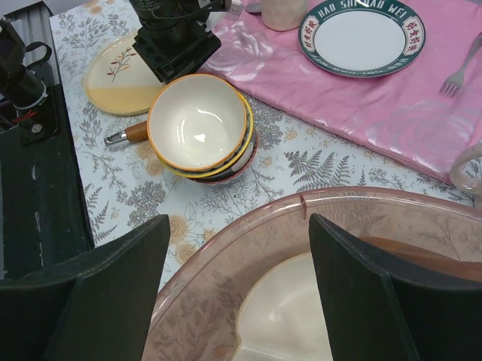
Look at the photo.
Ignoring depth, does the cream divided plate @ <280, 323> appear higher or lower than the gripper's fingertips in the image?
Lower.
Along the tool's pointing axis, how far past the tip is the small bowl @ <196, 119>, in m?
0.206 m.
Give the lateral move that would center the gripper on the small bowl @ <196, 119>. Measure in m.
0.053 m to the left.
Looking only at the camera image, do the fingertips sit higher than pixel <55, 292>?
Yes.
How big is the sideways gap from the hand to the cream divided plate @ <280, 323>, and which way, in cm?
4.2 cm to the right.
